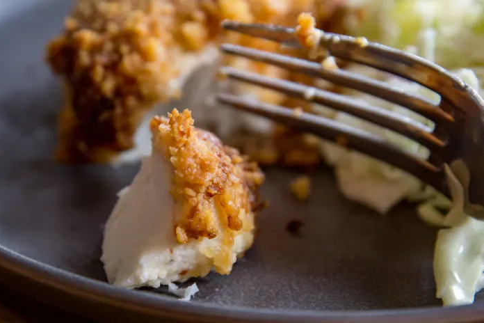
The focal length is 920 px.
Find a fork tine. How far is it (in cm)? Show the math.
Position in the image: (361, 54)
Edge pixels: (224, 21), (464, 83)
Apparent size = √((464 - 224)² + (83 - 21)²) = 248 px
Physical size ≈ 4.5 cm
Depth = focal length · physical size / apparent size = 920 · 4.5 / 248 = 16.7 cm
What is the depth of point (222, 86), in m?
0.21
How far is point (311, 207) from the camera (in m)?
0.18
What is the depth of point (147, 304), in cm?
13.5
